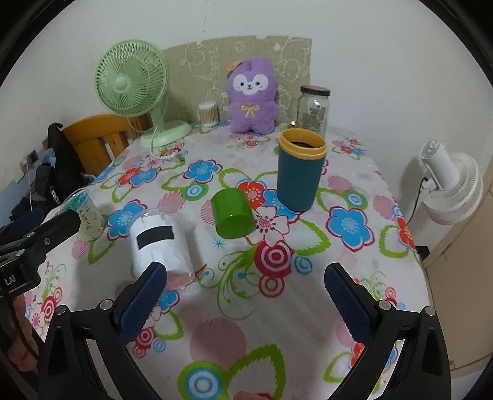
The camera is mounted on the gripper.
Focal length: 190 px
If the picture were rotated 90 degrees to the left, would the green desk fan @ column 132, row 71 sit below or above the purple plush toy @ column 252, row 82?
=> below
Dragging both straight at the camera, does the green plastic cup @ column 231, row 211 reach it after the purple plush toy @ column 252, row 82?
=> no
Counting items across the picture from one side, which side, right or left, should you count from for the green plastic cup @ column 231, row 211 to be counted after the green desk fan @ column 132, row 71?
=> left
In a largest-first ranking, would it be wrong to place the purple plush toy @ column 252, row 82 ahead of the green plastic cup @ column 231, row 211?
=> no
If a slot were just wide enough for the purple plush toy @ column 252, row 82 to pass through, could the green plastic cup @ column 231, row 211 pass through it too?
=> yes
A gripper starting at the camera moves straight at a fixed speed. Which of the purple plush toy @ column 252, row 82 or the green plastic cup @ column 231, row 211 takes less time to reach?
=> the green plastic cup
